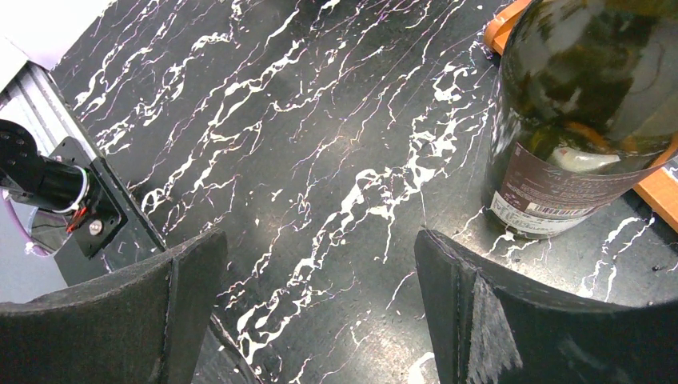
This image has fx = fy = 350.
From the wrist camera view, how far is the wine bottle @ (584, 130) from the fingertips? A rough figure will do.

Around 11 centimetres

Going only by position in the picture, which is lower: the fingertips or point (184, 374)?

Point (184, 374)

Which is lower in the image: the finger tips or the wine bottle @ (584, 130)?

The finger tips

